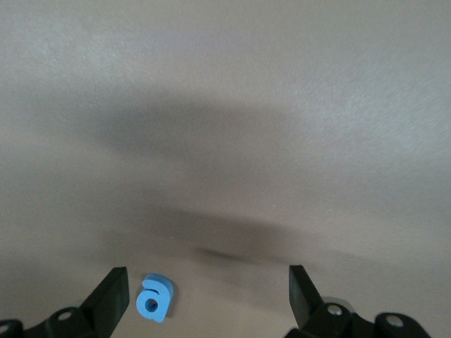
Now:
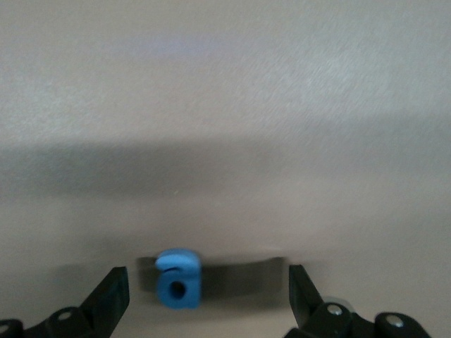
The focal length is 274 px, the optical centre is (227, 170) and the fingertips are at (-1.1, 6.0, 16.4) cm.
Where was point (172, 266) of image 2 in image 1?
[152, 288]
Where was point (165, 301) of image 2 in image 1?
[141, 310]
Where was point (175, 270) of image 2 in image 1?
[154, 291]
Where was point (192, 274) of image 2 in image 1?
[164, 298]
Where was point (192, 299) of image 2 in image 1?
[160, 314]
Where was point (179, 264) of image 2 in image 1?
[157, 288]
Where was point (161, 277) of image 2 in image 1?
[142, 293]
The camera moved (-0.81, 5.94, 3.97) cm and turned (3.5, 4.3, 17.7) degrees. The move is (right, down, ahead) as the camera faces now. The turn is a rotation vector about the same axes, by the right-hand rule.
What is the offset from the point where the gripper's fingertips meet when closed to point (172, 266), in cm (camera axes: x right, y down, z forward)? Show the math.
In image 1: (152, 288)
Lens distortion: small
With the camera's turn undone = (152, 288) rotated by (-3.5, -4.3, -17.7) degrees = (172, 332)
Parallax in y = 332 - 266 = 66 px
Pixels from centre = 332 - 170 = 162 px
Depth = (focal length · move down - pixels from centre · move ahead) / parallax = (274 · 5.94 - 162 · 3.97) / 66 = (1627.56 - 643.14) / 66 = 984.42 / 66 = 14.9 cm
Right of the camera = (x - centre x) · depth / focal length = (172 - 227) · 14.9 / 274 = -3.0 cm
Down from the camera = (y - centre y) · depth / focal length = (266 - 170) · 14.9 / 274 = 5.2 cm
Offset = (right, down, depth) - fingertips = (-3.0, 5.2, 14.9) - (-1.1, 6.0, 16.4) = (-1.9, -0.8, -1.5) cm
Between the fingers? yes
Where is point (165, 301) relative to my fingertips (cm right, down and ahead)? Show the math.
In image 1: (141, 310)
Lens distortion: small
With the camera's turn undone = (141, 310) rotated by (-3.5, -4.3, -17.7) degrees = (167, 359)
Parallax in y = 359 - 301 = 58 px
Pixels from centre = 359 - 170 = 189 px
Depth = (focal length · move down - pixels from centre · move ahead) / parallax = (274 · 5.94 - 189 · 3.97) / 58 = (1627.56 - 750.33) / 58 = 877.23 / 58 = 15.1 cm
Right of the camera = (x - centre x) · depth / focal length = (165 - 227) · 15.1 / 274 = -3.4 cm
Down from the camera = (y - centre y) · depth / focal length = (301 - 170) · 15.1 / 274 = 7.2 cm
Offset = (right, down, depth) - fingertips = (-3.4, 7.2, 15.1) - (-1.1, 6.0, 16.4) = (-2.3, 1.2, -1.3) cm
Between the fingers? maybe
